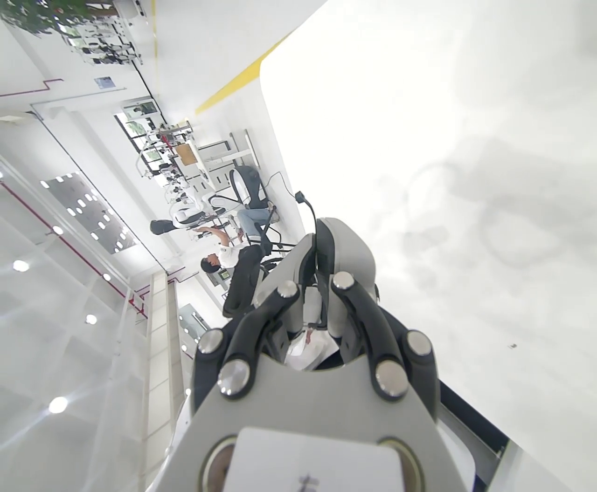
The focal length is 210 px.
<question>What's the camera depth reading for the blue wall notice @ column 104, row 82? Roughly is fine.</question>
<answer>4497 millimetres</answer>
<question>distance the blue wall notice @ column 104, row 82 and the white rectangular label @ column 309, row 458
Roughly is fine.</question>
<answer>7180 millimetres</answer>
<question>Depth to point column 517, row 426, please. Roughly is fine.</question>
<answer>286 millimetres</answer>
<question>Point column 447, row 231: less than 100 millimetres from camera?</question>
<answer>no</answer>
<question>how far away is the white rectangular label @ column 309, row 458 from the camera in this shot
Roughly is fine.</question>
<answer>43 millimetres</answer>
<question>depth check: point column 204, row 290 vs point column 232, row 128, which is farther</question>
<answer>point column 204, row 290</answer>
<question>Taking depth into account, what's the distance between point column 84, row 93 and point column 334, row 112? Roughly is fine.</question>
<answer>7007 millimetres</answer>
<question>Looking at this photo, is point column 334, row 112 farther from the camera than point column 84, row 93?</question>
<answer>no</answer>
